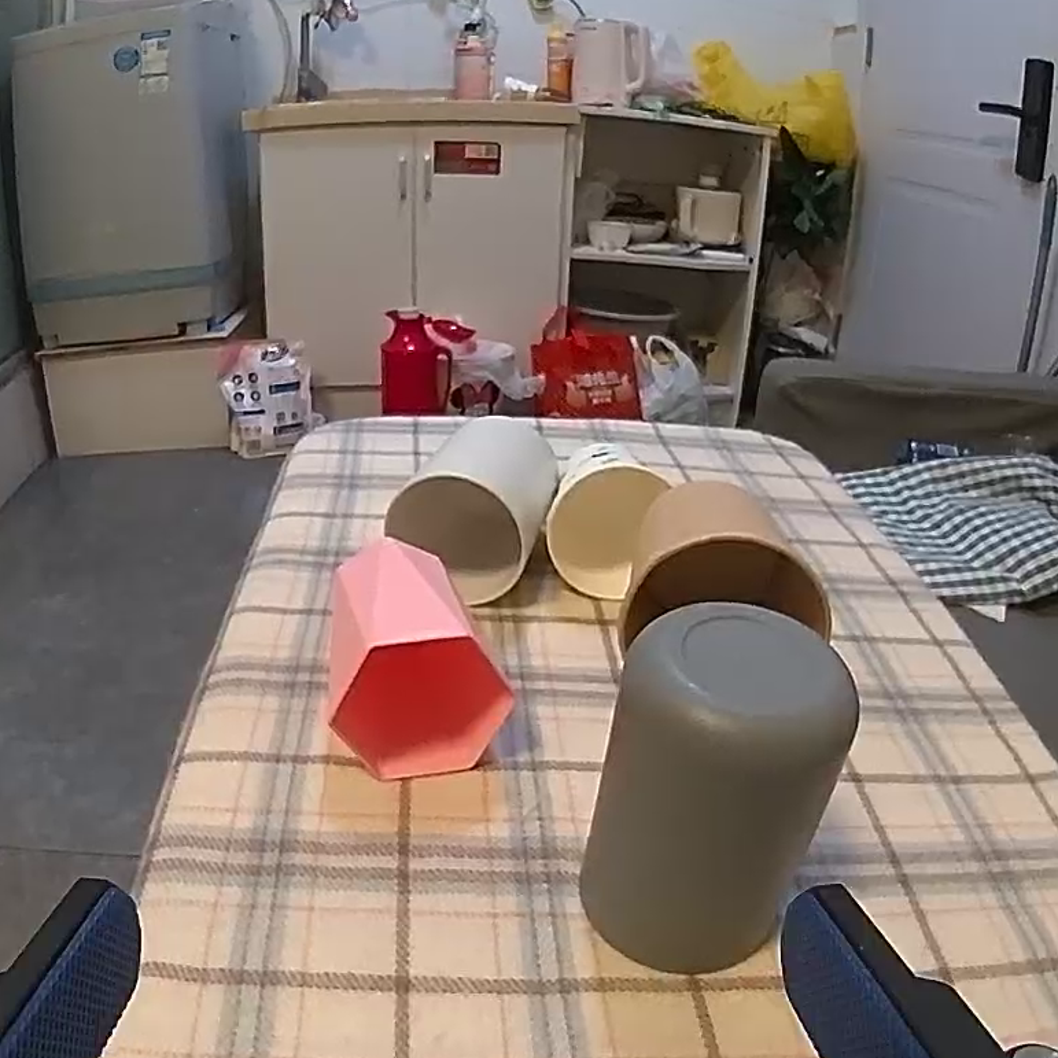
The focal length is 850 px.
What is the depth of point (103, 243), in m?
1.616
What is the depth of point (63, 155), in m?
1.478
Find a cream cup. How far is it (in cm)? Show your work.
Position in the image: (608, 537)
Endpoints: (570, 589), (626, 459)
Apparent size = sqrt((626 - 570)^2 + (589 - 459)^2) = 142 px
True size: about 7.3 cm
Distance = focal length * true size / apparent size = 850 * 7.3 / 142 = 43.7 cm
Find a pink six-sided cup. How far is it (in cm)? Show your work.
Position in the image: (415, 663)
Endpoints: (324, 708), (472, 625)
Apparent size = sqrt((472 - 324)^2 + (708 - 625)^2) = 170 px
True size: about 6.1 cm
Distance = focal length * true size / apparent size = 850 * 6.1 / 170 = 30.5 cm
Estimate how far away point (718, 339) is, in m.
2.066
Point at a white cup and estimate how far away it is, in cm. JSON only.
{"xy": [471, 529], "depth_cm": 42.0}
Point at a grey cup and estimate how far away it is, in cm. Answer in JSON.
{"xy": [716, 789], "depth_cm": 20.8}
